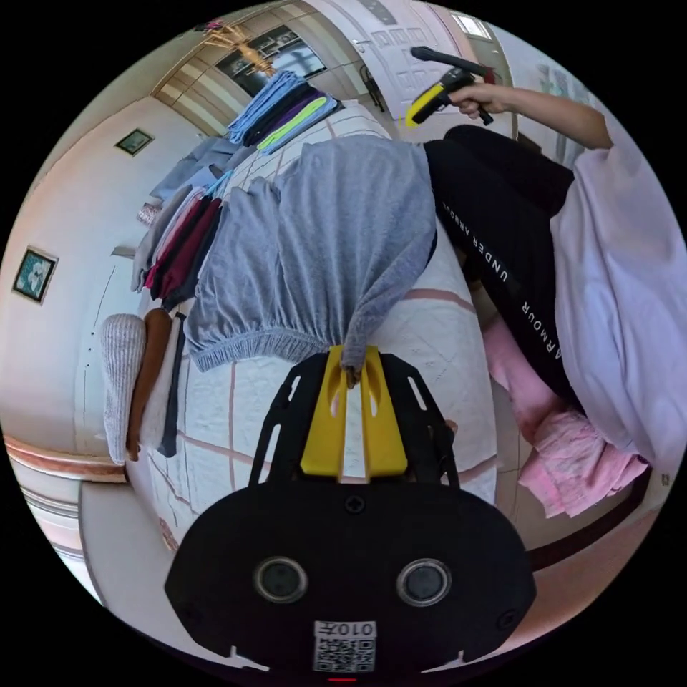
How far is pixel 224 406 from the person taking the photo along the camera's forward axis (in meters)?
0.33

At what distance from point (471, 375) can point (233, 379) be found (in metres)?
0.37

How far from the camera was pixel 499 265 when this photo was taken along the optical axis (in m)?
0.25

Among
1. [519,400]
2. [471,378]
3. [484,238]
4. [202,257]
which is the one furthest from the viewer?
[202,257]

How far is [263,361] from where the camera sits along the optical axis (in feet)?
0.98

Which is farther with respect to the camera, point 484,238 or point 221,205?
point 221,205

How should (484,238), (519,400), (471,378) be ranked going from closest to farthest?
(471,378), (484,238), (519,400)

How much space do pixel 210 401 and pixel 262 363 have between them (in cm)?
17.8

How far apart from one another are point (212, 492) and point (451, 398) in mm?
492

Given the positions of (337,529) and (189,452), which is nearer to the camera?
(337,529)

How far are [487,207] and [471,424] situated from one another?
0.33m

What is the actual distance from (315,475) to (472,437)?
0.645 ft

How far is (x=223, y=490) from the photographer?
29.6 centimetres

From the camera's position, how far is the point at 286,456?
6.4cm

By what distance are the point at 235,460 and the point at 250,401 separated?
12.1 centimetres

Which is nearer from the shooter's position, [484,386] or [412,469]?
[412,469]

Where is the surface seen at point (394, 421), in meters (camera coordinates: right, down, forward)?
(0.020, 0.029, 0.077)

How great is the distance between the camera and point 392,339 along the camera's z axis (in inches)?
8.83

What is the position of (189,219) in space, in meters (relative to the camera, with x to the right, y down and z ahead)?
(-0.501, -0.420, 0.438)

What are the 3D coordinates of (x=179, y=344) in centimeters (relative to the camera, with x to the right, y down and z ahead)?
(-47.1, -1.8, 45.0)

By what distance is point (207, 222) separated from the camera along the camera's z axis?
497 millimetres

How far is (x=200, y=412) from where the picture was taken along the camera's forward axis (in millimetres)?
366

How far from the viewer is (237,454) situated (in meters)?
0.29
